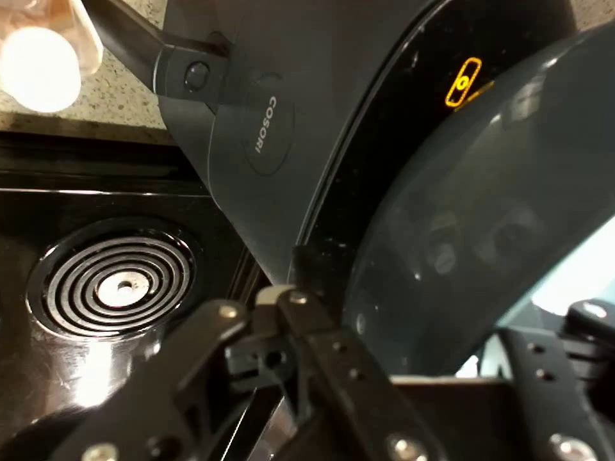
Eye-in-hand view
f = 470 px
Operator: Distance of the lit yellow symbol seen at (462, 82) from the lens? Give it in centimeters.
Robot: 21.3
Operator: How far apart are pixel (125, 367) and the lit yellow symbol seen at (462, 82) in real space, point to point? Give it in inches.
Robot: 22.0
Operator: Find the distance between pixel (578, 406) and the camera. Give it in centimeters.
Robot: 8.1
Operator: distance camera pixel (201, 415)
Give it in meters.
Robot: 0.098
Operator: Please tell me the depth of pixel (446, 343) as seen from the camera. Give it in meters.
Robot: 0.131
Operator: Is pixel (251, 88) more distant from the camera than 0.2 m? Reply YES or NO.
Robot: YES.
